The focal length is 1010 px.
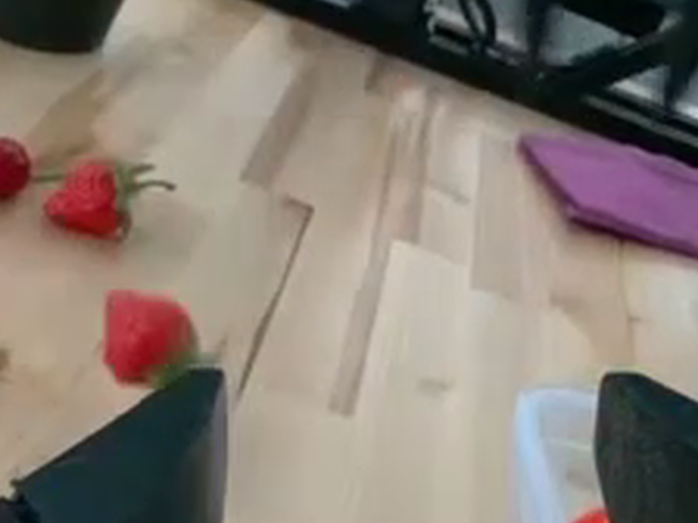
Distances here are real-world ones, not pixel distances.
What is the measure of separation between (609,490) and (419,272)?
1.335 feet

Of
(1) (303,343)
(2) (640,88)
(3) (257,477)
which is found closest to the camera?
(3) (257,477)

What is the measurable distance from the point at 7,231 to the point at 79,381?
0.092 meters

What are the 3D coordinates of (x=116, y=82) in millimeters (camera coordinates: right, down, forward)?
(-132, -102, 567)

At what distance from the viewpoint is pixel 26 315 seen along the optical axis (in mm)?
376

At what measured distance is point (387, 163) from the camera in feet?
1.988

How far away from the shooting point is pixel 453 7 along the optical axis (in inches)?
31.29

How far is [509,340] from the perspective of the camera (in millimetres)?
485

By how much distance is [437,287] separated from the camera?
0.501 meters

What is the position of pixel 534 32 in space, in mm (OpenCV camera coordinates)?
(51, -64, 280)

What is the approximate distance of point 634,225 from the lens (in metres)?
0.636

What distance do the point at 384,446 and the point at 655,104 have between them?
0.525 m

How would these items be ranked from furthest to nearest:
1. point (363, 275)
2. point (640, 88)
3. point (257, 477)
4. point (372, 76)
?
point (640, 88)
point (372, 76)
point (363, 275)
point (257, 477)

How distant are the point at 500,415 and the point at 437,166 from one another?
233mm

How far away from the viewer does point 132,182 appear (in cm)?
47.2

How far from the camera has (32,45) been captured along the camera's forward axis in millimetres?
564

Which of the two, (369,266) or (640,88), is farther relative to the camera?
(640,88)

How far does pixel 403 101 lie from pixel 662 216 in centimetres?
18.9

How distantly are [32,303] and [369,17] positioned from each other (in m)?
0.451

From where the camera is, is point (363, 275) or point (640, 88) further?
point (640, 88)

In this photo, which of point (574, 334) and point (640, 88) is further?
point (640, 88)

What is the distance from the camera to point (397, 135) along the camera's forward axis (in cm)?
64.3

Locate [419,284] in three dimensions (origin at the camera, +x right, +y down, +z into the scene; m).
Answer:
(0.034, 0.011, 0.498)
